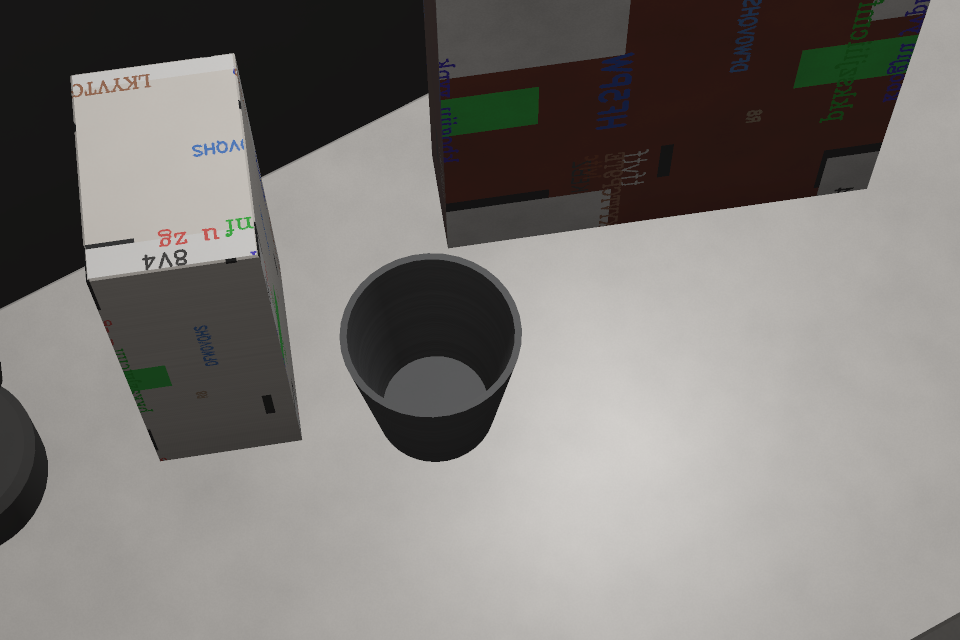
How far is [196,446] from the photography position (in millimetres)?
862

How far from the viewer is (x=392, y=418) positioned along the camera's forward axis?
2.665 ft

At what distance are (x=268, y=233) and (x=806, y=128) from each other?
246mm

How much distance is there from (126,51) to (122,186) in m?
0.232

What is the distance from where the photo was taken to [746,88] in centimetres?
83.2

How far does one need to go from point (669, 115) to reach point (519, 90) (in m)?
0.076

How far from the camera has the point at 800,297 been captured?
0.905 metres

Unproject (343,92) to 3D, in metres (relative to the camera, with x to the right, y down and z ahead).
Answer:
(-0.076, -0.127, 1.081)

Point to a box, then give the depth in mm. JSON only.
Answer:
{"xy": [184, 254], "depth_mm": 718}

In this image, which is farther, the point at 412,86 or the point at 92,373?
the point at 412,86

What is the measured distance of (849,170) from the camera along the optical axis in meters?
0.911

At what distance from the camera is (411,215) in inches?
36.48

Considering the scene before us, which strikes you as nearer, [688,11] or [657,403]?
[688,11]

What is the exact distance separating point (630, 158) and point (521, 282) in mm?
84

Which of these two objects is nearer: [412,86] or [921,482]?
[921,482]

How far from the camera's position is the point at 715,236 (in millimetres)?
920

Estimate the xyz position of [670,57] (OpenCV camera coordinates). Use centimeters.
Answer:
(7.9, -10.9, 80.1)

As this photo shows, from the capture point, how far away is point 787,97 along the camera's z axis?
0.843 metres
